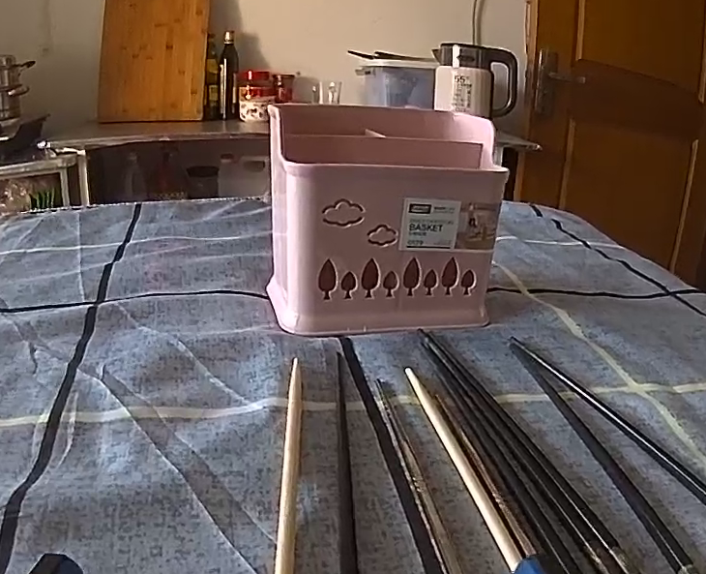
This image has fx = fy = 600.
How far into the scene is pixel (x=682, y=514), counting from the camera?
23.0 cm
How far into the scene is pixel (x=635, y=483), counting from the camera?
25.0 cm
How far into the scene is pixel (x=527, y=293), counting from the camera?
46.7 cm
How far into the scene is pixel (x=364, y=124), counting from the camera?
43.3 cm
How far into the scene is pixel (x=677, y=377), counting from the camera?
35.1 cm
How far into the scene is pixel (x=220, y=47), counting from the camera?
162.3 cm
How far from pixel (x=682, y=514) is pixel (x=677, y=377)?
14.3 cm
